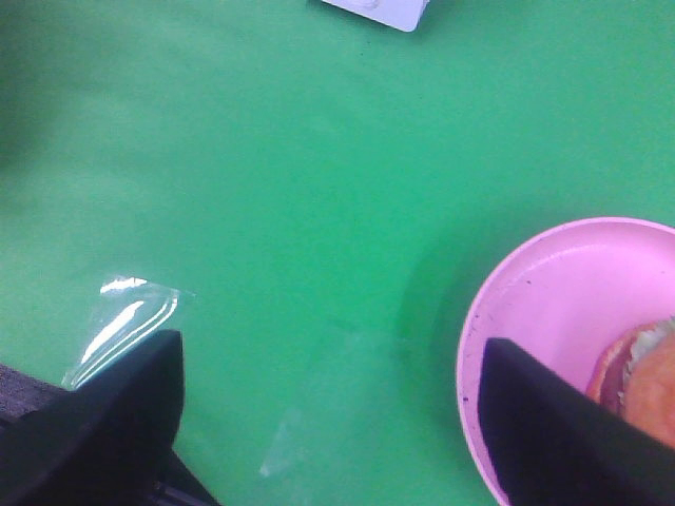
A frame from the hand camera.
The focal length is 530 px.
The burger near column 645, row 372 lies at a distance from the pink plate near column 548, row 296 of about 9 cm.
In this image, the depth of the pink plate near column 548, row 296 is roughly 35 cm.
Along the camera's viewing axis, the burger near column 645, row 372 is 27 cm out.
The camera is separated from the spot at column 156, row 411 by 10 cm.
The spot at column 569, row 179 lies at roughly 38 cm from the camera.
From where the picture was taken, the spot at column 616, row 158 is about 38 cm away.
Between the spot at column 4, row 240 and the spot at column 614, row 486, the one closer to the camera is the spot at column 614, row 486.
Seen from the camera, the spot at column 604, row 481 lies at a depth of 7 cm.
